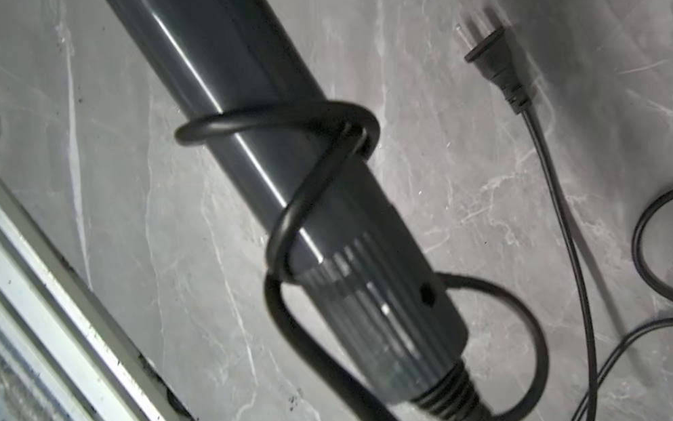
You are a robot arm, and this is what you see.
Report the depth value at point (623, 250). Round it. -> 24 centimetres
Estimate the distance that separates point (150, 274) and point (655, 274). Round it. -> 33 centimetres
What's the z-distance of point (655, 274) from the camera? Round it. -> 24 centimetres
